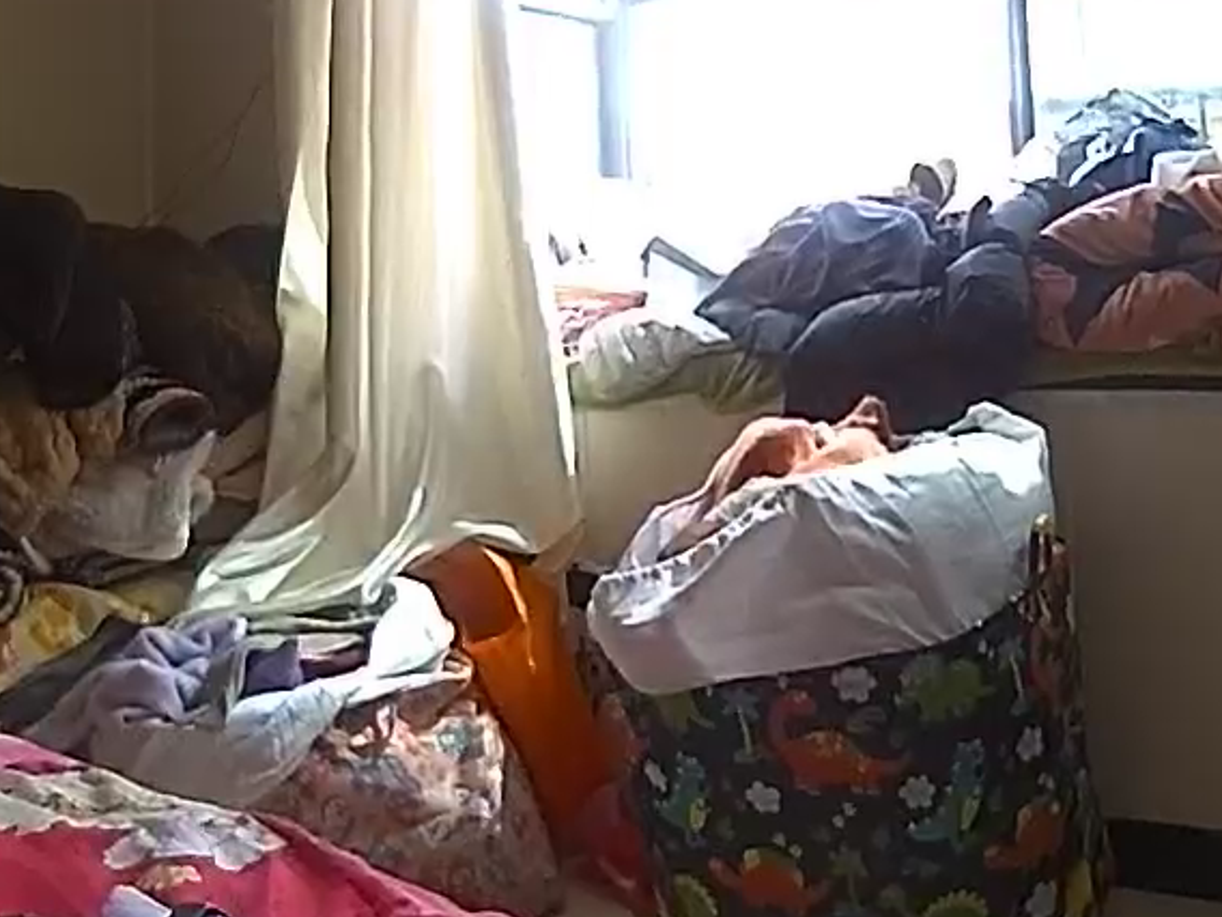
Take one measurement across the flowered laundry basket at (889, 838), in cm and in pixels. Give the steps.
Real size: about 50.4 cm
Opposite edges: (653, 871), (1086, 758)
Apparent size = sqrt((1086 - 653)^2 + (871 - 758)^2) = 448 px
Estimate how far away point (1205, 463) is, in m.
1.514
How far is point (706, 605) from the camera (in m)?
1.300
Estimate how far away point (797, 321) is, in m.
1.807
